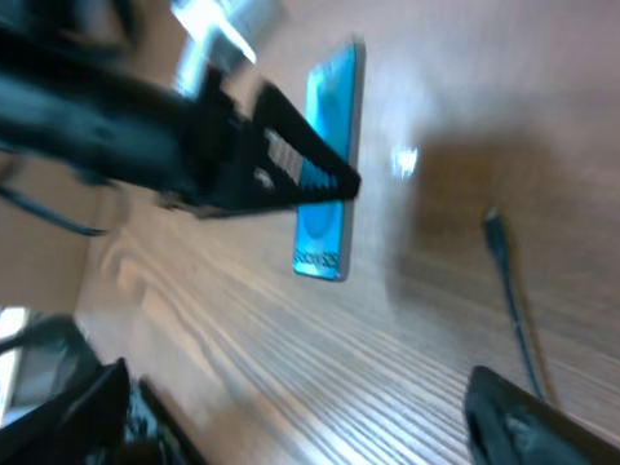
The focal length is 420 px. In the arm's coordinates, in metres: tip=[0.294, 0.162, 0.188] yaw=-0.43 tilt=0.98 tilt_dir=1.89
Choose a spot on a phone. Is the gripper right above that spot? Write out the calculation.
Phone: pixel (337, 75)
Going straight down, the gripper lands at: (555, 352)
Error right in the picture ~ -0.075 m
Error up in the picture ~ 0.163 m
Picture right, in the arm's axes = (cos(yaw), sin(yaw)) = (cos(-0.43), sin(-0.43)) = (0.909, -0.417)
Picture up, in the arm's axes = (-sin(yaw), cos(yaw)) = (0.417, 0.909)
Move = error right * picture right + error up * picture up = -0.075 * (0.909, -0.417) + 0.163 * (0.417, 0.909) = (0.000, 0.179) m
New position = tip + move = (0.294, 0.162) + (0.000, 0.179) = (0.294, 0.341) m
Distance to move = sqrt(0.000**2 + 0.179**2) = 0.179 m
Lined up (within 0.02 m)? 0.179 >= 0.02, so no
